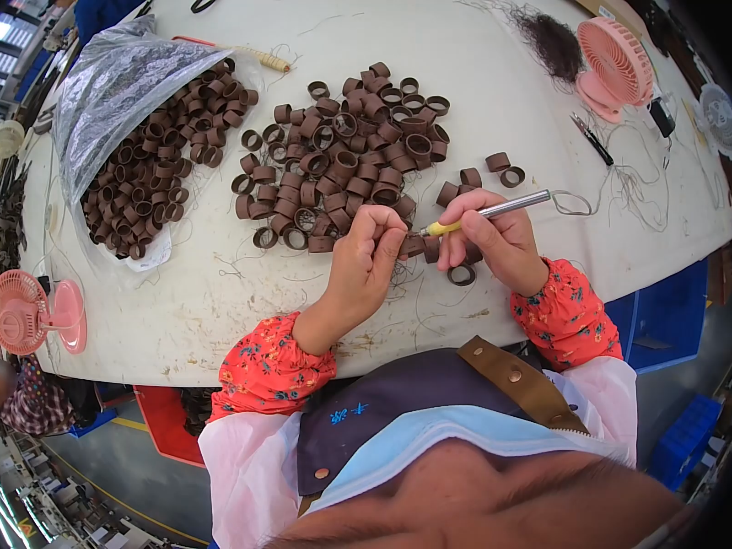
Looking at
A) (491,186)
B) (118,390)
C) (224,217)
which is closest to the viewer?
(491,186)

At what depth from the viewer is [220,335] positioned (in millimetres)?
365

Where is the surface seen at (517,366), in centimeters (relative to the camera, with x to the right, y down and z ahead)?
(12.9, 7.5, 20.2)

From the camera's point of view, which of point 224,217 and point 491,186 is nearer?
point 491,186

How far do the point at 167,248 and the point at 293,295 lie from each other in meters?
0.23

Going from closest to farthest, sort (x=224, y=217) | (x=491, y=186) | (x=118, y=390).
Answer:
(x=491, y=186) → (x=224, y=217) → (x=118, y=390)

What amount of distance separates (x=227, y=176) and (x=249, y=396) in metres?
0.31

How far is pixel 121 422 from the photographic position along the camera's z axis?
1.07 meters

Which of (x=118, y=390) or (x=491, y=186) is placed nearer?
(x=491, y=186)

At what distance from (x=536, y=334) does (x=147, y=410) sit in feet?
4.17

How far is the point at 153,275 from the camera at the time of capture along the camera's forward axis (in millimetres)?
369

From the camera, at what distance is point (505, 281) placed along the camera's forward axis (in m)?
0.23

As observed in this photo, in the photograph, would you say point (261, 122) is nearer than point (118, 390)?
Yes

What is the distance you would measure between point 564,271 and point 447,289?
0.495ft

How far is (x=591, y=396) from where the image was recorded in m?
0.18

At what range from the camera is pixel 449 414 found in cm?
9.4

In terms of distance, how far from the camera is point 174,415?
2.906 ft

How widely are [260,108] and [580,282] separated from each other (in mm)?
481

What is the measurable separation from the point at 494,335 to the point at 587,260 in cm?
18.7

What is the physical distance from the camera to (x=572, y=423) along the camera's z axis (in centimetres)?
15.7

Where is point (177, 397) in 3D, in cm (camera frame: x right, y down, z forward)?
(-82.2, 55.3, 94.3)

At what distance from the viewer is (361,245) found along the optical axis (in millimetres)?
242

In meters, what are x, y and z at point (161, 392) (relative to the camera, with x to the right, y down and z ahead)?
(-0.846, 0.503, 0.867)
